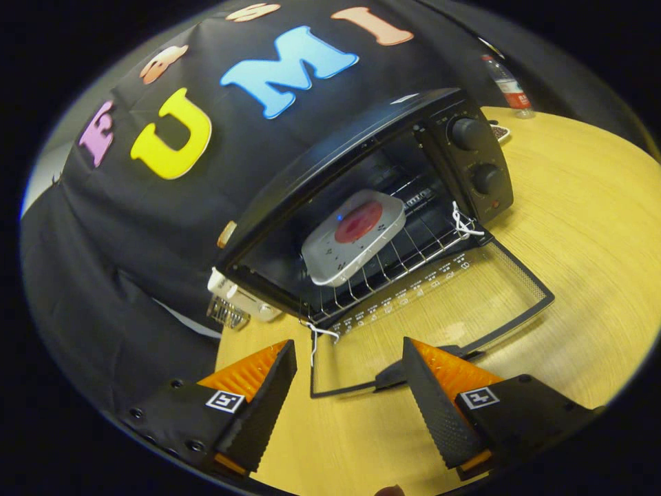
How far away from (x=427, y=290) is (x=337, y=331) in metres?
0.125

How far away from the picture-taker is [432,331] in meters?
0.183

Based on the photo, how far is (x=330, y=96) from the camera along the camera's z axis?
0.459 m

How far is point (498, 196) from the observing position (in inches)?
7.15

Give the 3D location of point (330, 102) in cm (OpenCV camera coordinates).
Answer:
(-1.2, -44.7, 47.2)

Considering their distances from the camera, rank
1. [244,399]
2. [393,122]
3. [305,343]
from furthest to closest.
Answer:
[305,343], [393,122], [244,399]

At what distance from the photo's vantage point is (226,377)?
0.084 meters

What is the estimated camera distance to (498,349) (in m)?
0.124

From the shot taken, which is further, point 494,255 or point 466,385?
point 494,255

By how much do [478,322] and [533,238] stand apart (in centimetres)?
12.3

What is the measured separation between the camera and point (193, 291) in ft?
2.492

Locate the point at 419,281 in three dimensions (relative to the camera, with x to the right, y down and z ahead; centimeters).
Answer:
(10.0, 4.3, 23.4)

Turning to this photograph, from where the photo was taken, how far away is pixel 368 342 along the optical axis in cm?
22.1

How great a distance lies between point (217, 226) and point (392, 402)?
682mm

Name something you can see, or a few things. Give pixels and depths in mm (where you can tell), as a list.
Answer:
- black toaster oven (387, 138): 150 mm
- wooden table (593, 227)
- plastic bottle (507, 86)
- wire rack (414, 249)

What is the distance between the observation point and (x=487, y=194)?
17.8 cm

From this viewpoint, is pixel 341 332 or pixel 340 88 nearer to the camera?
pixel 341 332

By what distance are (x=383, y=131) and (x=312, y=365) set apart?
28.7 centimetres
